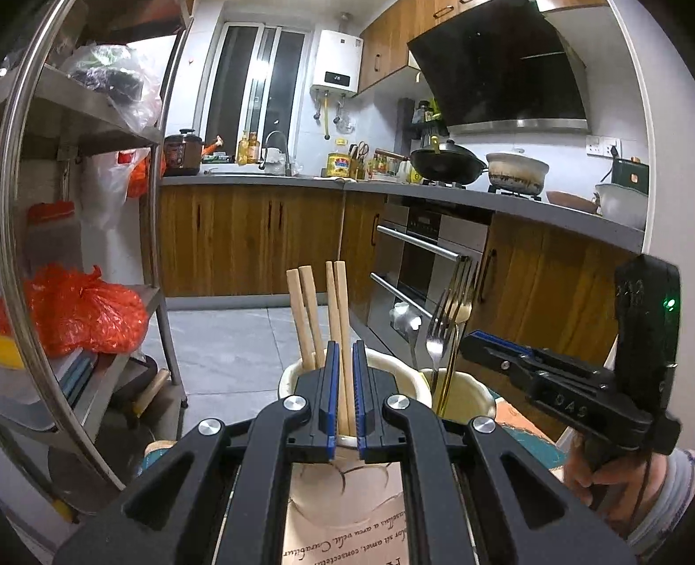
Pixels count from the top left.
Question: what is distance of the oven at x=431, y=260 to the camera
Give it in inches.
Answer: 34.1 inches.

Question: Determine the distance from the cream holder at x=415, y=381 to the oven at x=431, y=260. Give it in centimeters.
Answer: 76.8 centimeters.

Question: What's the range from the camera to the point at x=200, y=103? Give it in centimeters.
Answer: 144.7 centimeters.

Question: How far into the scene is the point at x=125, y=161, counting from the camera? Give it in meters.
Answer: 0.545 meters.

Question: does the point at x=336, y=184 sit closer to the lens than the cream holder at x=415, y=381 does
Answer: No.

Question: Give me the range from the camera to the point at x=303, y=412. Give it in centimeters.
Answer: 7.3 centimeters.

